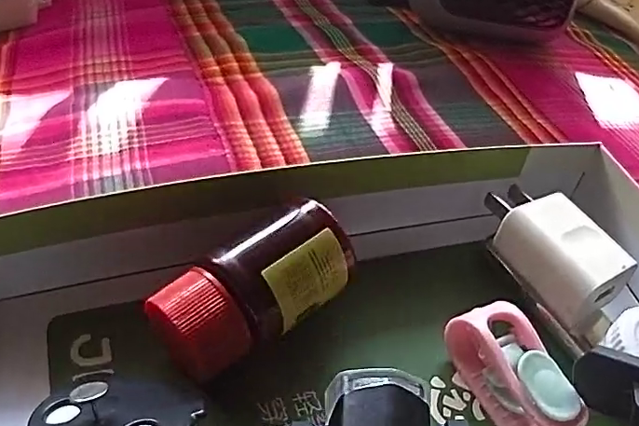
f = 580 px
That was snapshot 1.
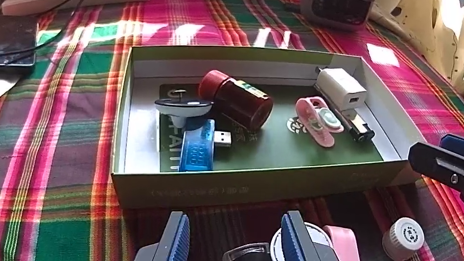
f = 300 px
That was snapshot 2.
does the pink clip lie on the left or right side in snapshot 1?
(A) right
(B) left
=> (A) right
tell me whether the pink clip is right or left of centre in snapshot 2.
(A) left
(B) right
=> (B) right
